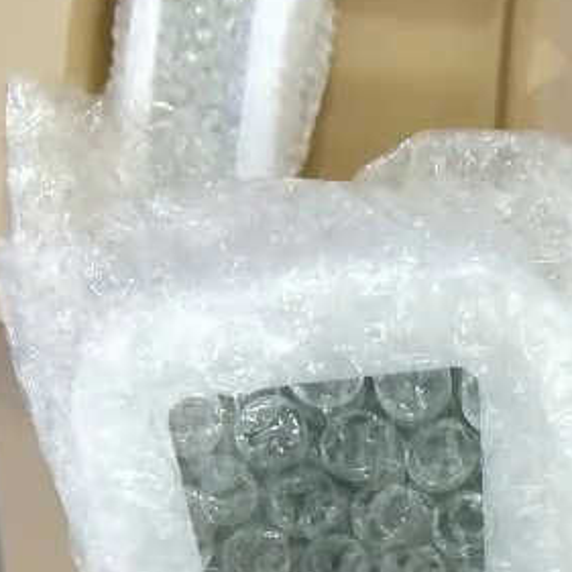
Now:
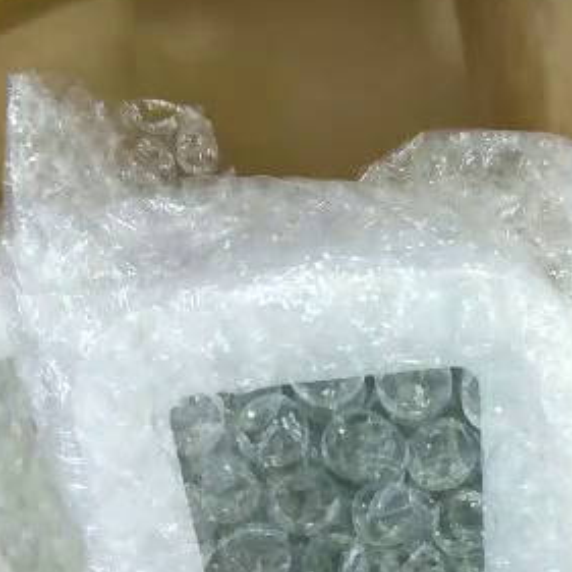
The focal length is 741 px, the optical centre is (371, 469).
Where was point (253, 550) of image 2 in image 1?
moved
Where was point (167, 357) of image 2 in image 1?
moved
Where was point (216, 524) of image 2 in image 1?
moved
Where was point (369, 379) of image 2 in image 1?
moved
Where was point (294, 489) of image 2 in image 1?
moved
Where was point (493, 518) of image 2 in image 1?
moved
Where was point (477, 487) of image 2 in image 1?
moved
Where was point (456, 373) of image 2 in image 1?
moved
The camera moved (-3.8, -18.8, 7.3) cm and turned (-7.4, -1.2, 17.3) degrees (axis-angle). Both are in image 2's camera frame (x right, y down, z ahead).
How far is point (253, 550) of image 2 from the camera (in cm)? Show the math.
Match in image 1: it moved, so can't triangulate
Estimated depth ≈ 9.6 cm
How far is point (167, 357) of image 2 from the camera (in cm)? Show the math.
Match in image 1: it moved, so can't triangulate
Estimated depth ≈ 8.4 cm
